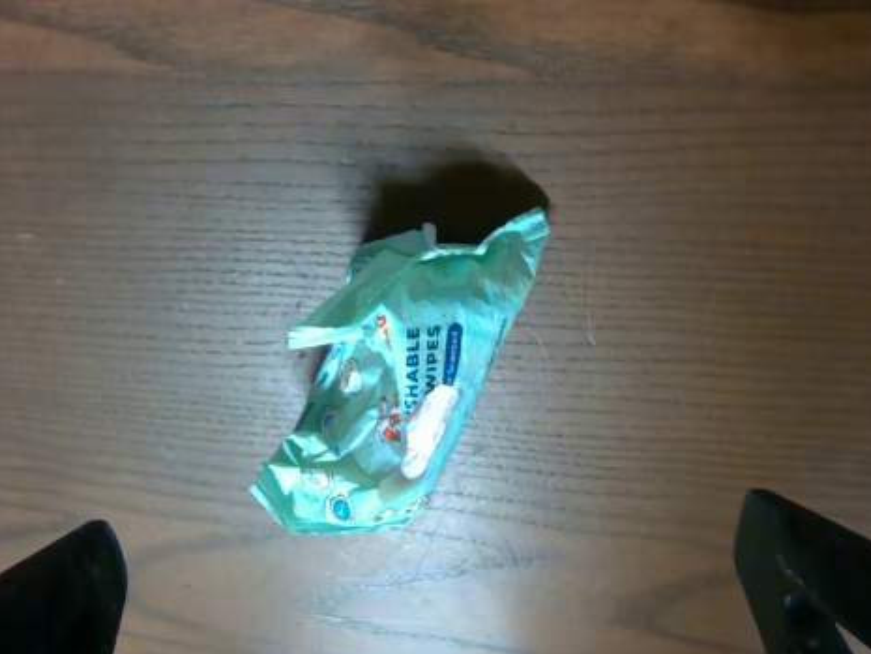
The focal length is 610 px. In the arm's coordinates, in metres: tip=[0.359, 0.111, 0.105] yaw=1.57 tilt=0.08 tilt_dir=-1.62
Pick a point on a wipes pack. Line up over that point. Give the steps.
Wipes pack: at (407, 383)
Where the gripper would land: (433, 358)
Gap right in the image ≈ -0.006 m
Gap up in the image ≈ -0.007 m
Image right, in the arm's axes = (cos(yaw), sin(yaw)) = (cos(1.57), sin(1.57)) = (0.001, 1.000)
Image up, in the arm's axes = (-sin(yaw), cos(yaw)) = (-1.000, 0.001)
Move = gap right * image right + gap up * image up = -0.006 * (0.001, 1.000) + (-0.007) * (-1.000, 0.001) = (0.007, -0.006) m
New position = tip + move = (0.359, 0.111) + (0.007, -0.006) = (0.366, 0.105) m
Distance to move = sqrt(0.007^2 + (-0.006)^2) = 0.009 m
Lined up before the move (within 0.02 m)? 0.009 < 0.02, so yes
